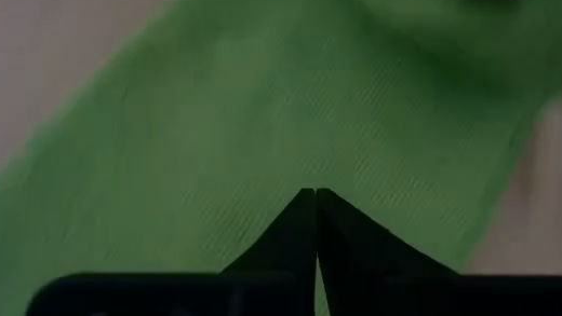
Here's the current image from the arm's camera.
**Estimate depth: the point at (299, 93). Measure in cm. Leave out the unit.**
13.9

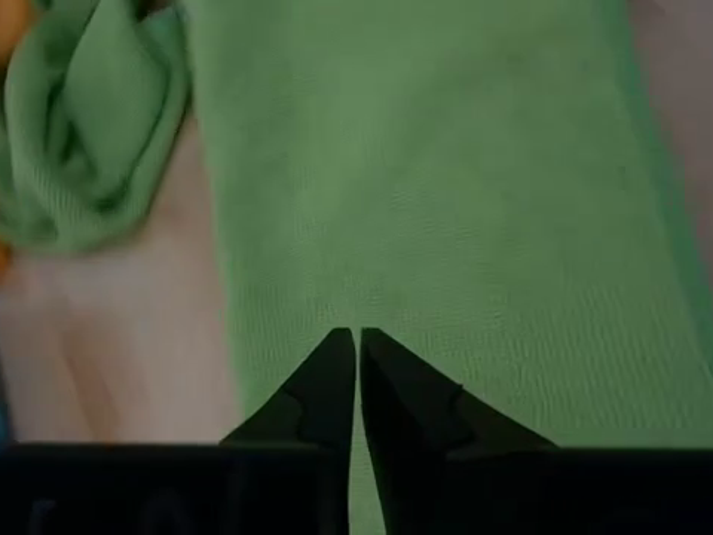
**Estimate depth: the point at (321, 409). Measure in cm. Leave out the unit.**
6.7

